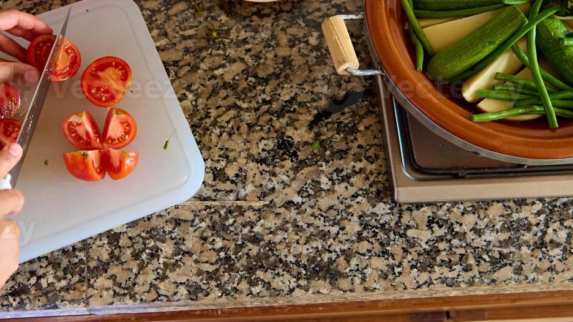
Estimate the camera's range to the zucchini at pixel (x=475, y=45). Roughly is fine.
It's roughly 67 cm from the lens.
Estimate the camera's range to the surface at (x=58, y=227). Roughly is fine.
It's roughly 76 cm from the lens.
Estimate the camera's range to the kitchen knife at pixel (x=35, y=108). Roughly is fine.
It's roughly 77 cm from the lens.
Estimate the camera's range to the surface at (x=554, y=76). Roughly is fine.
It's roughly 68 cm from the lens.
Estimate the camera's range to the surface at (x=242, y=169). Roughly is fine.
It's roughly 78 cm from the lens.
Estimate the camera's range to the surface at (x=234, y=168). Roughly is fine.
It's roughly 78 cm from the lens.
